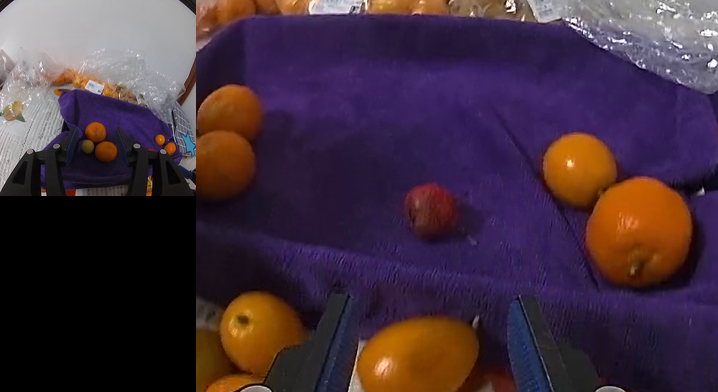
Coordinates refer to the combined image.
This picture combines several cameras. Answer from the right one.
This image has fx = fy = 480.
Q1. The red fruit at (429, 209) less wide than 4 centimetres? Answer yes or no.
A1. yes

Q2. closest to cam between the oval orange fruit at (418, 361) and the red fruit at (429, 209)?
A2. the oval orange fruit

